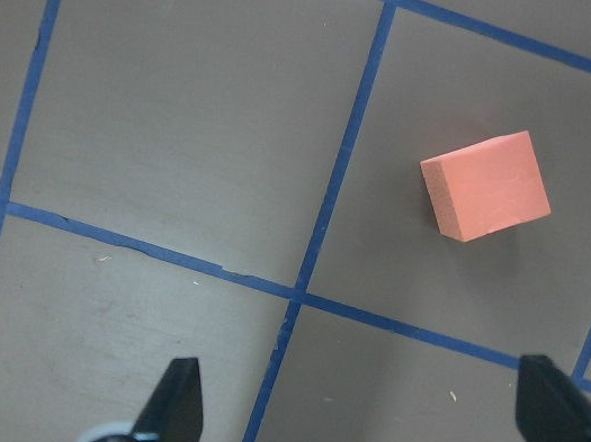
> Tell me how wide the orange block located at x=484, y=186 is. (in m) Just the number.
0.077
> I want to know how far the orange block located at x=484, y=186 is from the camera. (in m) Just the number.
0.355
